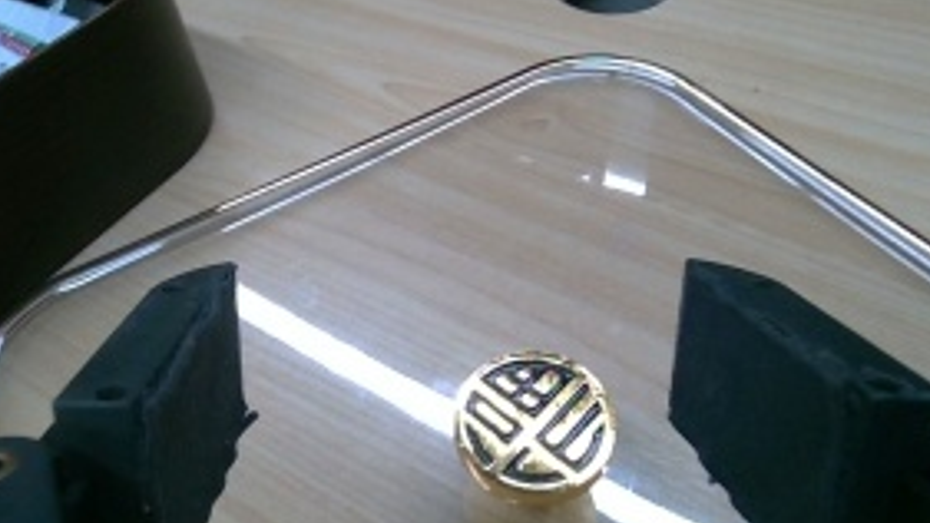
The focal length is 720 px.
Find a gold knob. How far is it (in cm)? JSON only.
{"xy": [534, 418], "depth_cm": 14.9}
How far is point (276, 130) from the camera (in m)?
0.267
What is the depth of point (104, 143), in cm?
22.8
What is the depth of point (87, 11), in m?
0.274
